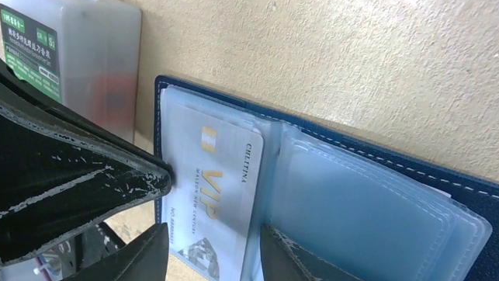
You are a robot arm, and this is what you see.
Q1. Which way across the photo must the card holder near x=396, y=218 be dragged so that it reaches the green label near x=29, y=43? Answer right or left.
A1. left

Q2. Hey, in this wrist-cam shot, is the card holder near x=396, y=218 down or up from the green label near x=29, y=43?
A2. down

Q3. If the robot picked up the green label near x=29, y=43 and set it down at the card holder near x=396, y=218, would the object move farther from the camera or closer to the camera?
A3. closer

